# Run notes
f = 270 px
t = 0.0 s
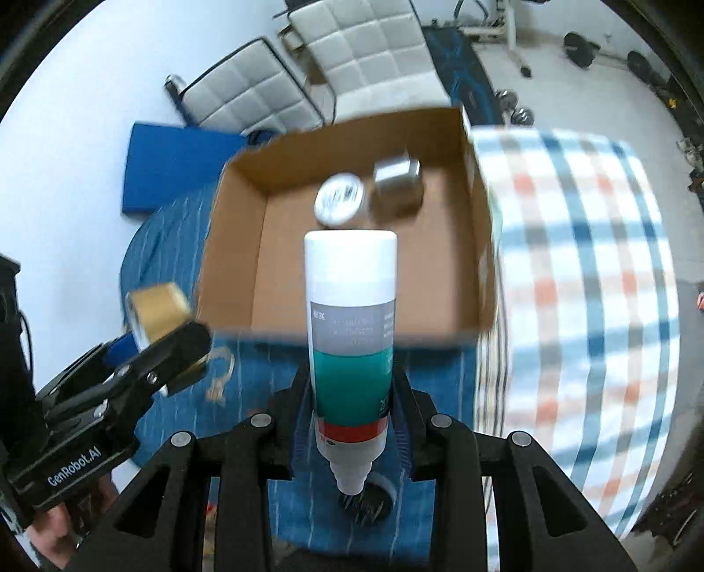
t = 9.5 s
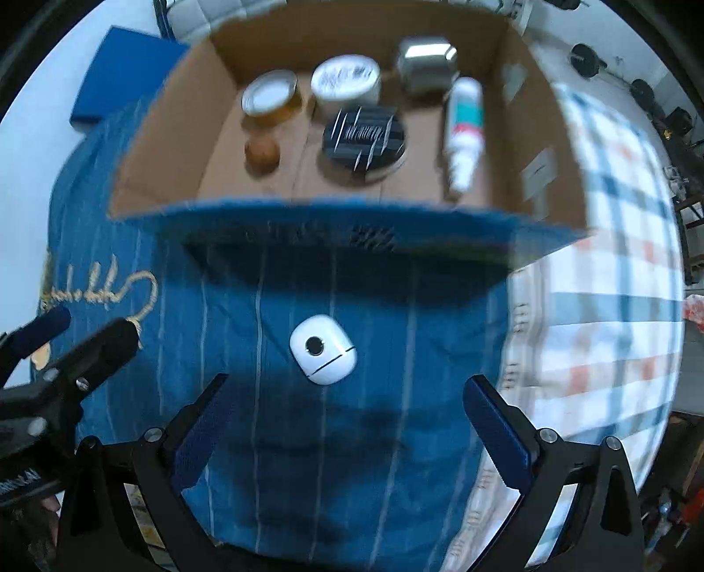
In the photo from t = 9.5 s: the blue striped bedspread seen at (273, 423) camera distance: 8.8in
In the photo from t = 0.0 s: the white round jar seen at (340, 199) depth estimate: 12.9in
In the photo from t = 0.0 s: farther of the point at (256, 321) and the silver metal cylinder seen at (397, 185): the point at (256, 321)
